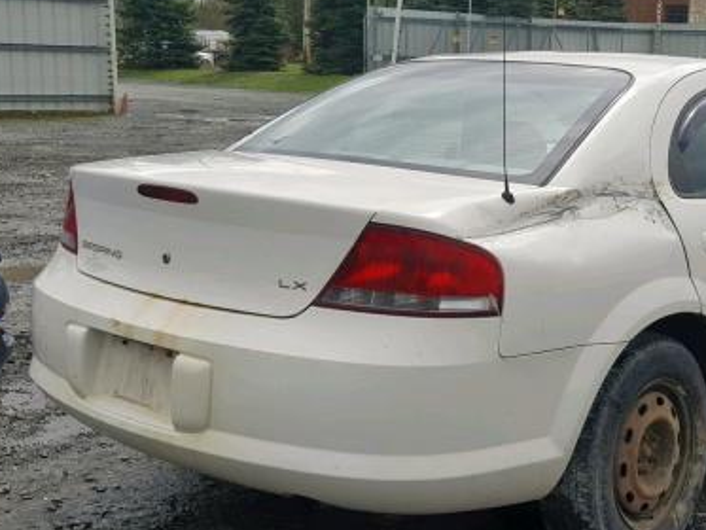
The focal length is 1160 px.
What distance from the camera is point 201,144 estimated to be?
18.3 m

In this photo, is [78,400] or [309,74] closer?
[78,400]

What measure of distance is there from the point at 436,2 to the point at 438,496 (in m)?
39.3

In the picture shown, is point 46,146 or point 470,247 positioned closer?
point 470,247

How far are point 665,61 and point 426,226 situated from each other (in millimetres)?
1589

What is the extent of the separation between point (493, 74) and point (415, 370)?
1605 millimetres

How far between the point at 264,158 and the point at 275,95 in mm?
35282

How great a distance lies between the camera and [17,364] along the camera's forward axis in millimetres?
5684

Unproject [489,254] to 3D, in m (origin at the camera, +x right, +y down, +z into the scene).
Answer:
(0.34, -0.03, 2.88)

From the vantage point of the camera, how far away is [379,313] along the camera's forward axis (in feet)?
9.41

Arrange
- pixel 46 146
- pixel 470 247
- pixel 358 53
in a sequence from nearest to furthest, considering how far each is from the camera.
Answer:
pixel 470 247
pixel 46 146
pixel 358 53

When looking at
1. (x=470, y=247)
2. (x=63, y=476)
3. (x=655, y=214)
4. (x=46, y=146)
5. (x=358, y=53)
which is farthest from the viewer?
(x=358, y=53)

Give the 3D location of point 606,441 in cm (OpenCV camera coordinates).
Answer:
(71, 50, 321)

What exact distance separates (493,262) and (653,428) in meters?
0.94

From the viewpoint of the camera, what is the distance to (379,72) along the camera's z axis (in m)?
4.50

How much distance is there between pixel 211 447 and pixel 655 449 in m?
1.38

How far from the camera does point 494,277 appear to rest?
113 inches

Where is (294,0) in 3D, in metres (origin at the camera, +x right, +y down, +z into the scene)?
(-3.22, -14.60, 64.34)

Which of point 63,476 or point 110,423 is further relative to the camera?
point 63,476

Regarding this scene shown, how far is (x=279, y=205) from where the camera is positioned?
9.93 ft

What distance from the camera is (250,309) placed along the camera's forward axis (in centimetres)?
301

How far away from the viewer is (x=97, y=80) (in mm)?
24345

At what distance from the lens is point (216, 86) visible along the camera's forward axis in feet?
152
